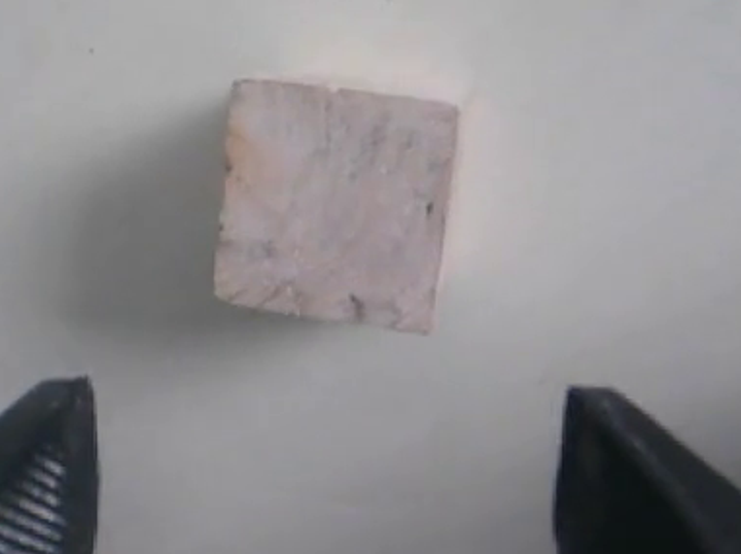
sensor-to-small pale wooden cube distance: 15.5 centimeters.
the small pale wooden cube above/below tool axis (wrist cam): 1.8 centimeters up.
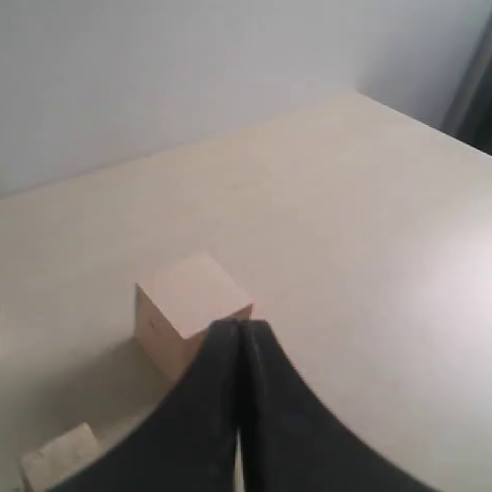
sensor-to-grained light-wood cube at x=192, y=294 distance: 46.0 centimeters.
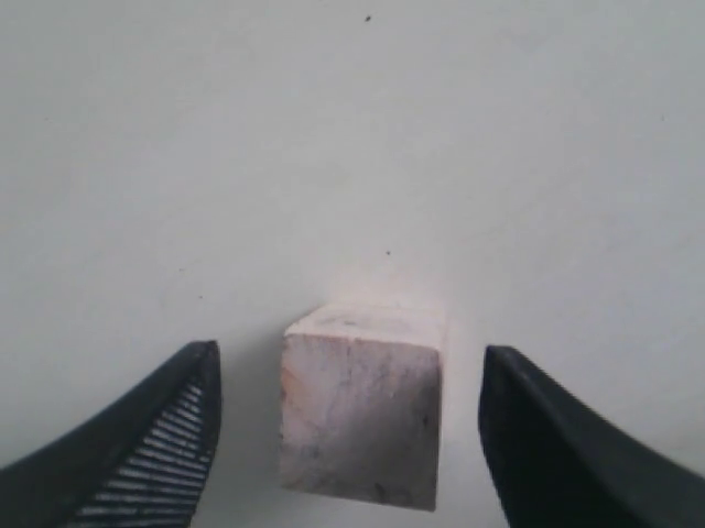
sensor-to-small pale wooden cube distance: 12.4 centimeters.
